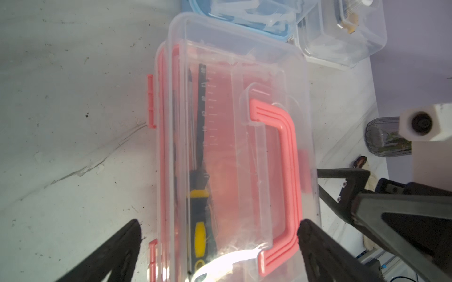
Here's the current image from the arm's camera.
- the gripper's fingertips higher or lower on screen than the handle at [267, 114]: lower
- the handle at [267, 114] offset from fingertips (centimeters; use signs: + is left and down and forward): [-3.7, -4.6, 6.5]
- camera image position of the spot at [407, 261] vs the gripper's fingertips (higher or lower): lower
